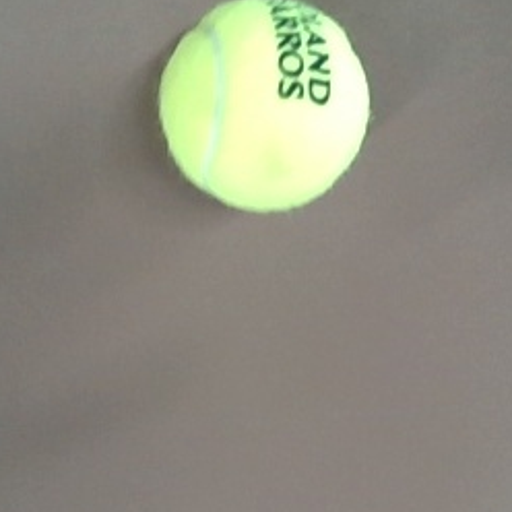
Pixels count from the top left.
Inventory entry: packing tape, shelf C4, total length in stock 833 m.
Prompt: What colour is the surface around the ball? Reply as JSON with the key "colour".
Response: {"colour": "grey"}

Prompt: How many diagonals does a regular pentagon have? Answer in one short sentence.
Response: A regular pentagon has five diagonals.

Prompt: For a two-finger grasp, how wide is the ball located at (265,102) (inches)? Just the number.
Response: 2.8

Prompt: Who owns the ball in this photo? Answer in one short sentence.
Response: The photo can't show who owns the ball.

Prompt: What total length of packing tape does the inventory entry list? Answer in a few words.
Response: 833 m

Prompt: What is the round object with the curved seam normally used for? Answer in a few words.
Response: Playing tennis.

